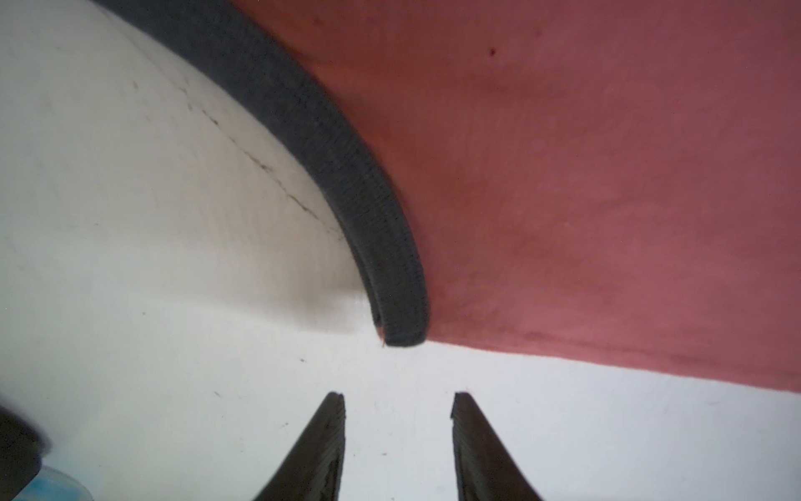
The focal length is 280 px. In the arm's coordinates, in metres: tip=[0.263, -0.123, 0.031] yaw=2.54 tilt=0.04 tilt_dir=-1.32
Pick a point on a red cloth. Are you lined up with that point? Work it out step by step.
Red cloth: at (582, 138)
Spot straight below the gripper: (399, 351)
Gap right in the picture ≈ 0.050 m
Gap up in the picture ≈ 0.079 m
Picture right, in the arm's axes = (cos(yaw), sin(yaw)) = (cos(2.54), sin(2.54)) = (-0.824, 0.566)
Picture up, in the arm's axes = (-sin(yaw), cos(yaw)) = (-0.566, -0.824)
Move = gap right × picture right + gap up × picture up = 0.050 × (-0.824, 0.566) + 0.079 × (-0.566, -0.824) = (-0.086, -0.037) m
New position = tip + move = (0.263, -0.123) + (-0.086, -0.037) = (0.177, -0.160) m
Distance to move = √((-0.086)² + (-0.037)²) = 0.094 m
Lined up (within 0.02 m)? 0.094 ≥ 0.02, so no
